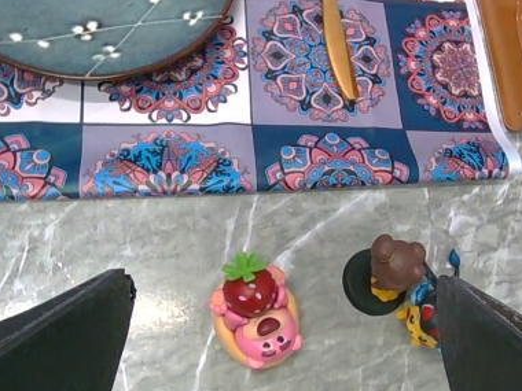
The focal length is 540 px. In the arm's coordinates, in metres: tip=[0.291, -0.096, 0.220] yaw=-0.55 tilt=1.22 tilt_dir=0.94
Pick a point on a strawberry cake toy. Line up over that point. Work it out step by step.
Strawberry cake toy: at (253, 306)
Going straight down, the gripper lands at: (226, 349)
Offset right in the picture ≈ 0.010 m
Offset up in the picture ≈ 0.022 m
Picture right, in the arm's axes = (cos(yaw), sin(yaw)) = (cos(-0.55), sin(-0.55)) = (0.853, -0.523)
Picture up, in the arm's axes = (-sin(yaw), cos(yaw)) = (0.523, 0.853)
Move = offset right × picture right + offset up × picture up = 0.010 × (0.853, -0.523) + 0.022 × (0.523, 0.853) = (0.020, 0.014) m
New position = tip + move = (0.291, -0.096) + (0.020, 0.014) = (0.311, -0.082) m
Length of the move = √(0.020² + 0.014²) = 0.024 m
Lined up to begin with (within 0.02 m)? 0.024 ≥ 0.02, so no
